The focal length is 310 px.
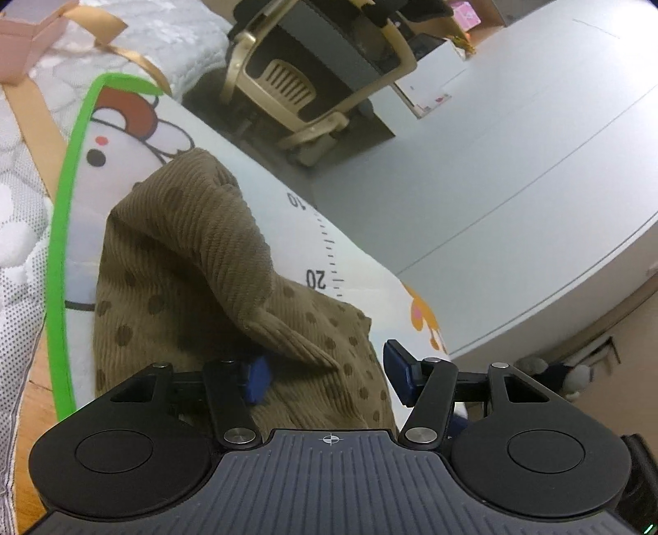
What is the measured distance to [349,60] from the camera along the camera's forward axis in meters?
0.827

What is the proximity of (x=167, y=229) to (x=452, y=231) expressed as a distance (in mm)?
1055

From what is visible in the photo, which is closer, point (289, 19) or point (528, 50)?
point (289, 19)

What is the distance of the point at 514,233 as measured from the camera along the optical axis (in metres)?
0.853

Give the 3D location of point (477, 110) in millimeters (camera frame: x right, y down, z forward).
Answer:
(675, -745, 1145)

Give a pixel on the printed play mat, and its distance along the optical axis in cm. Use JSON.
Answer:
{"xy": [362, 264], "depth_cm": 41.8}

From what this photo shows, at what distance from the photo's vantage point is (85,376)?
11.7 centimetres

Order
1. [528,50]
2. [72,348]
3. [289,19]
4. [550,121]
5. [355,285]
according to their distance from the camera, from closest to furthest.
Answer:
[72,348], [355,285], [289,19], [550,121], [528,50]

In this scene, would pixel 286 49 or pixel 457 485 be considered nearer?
pixel 457 485

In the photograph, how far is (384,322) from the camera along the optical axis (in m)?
0.398

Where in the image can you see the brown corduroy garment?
[198, 264]

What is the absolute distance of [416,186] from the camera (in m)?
1.240

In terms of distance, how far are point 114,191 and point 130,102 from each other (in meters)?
0.118

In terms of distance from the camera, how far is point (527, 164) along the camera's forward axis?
885 millimetres

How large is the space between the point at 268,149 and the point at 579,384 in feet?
5.631

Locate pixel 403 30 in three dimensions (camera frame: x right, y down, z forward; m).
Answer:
(0.456, -1.498, 1.423)

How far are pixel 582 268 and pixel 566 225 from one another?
0.491 ft

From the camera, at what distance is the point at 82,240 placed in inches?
5.88

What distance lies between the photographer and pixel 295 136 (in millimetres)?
952
